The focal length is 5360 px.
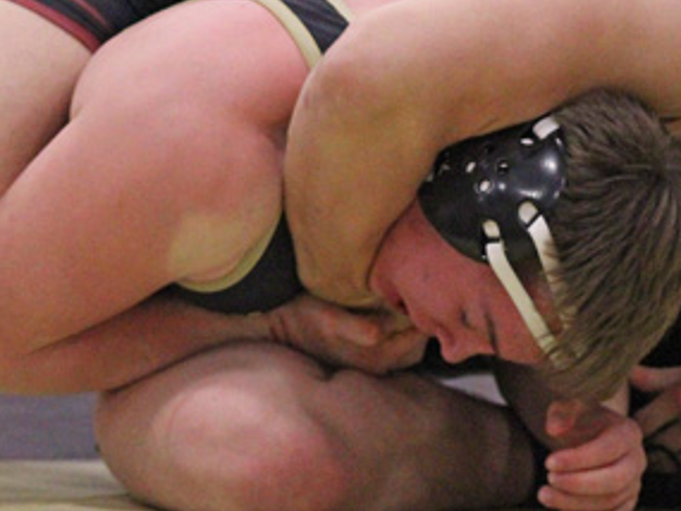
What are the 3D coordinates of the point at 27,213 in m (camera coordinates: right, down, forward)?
(-0.26, -0.04, 4.51)

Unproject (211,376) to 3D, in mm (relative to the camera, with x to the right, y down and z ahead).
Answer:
(-111, 104, 4643)

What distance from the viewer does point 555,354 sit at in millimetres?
4227

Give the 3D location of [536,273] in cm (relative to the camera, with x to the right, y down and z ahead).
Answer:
(15, 1, 417)

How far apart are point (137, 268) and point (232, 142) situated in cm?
15

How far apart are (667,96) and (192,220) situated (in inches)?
15.9

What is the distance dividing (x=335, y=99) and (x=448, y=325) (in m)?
0.24

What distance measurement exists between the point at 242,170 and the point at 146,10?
51 centimetres

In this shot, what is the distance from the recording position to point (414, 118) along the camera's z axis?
164 inches

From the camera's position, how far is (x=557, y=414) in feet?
15.1

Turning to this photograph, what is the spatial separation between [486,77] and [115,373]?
2.34ft

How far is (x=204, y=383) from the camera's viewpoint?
15.2 feet

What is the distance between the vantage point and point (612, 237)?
4141mm

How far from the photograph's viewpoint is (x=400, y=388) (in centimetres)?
473

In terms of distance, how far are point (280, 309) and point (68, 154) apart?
13.1 inches

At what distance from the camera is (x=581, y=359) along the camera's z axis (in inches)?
166

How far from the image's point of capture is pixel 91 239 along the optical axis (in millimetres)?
4440

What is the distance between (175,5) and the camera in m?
4.75
